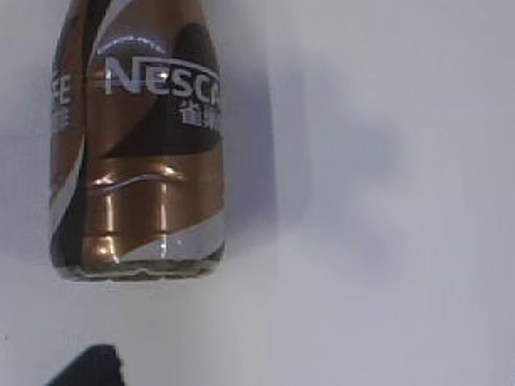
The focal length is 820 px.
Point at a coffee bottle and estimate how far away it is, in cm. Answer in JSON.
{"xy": [136, 83], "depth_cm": 26.2}
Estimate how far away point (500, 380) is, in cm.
31.5
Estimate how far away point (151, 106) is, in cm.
26.2
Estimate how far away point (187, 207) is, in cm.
26.3
